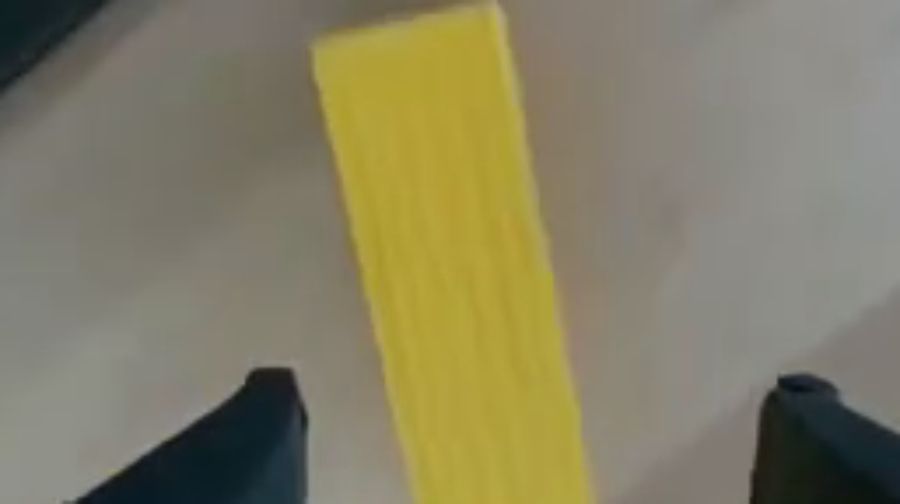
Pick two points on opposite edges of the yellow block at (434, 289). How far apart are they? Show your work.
True size ≈ 2.3 cm
Endpoints: (369, 304), (551, 265)
Apparent size = sqrt((551 - 369)^2 + (304 - 265)^2) = 186 px
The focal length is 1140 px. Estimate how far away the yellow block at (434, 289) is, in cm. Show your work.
Distance = focal length * true size / apparent size = 1140 * 2.3 / 186 = 14.1 cm
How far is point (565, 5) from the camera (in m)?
0.146
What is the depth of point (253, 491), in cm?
8.5
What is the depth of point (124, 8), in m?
0.143
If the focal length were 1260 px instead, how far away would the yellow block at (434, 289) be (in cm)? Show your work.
Distance = focal length * true size / apparent size = 1260 * 2.3 / 186 = 15.6 cm
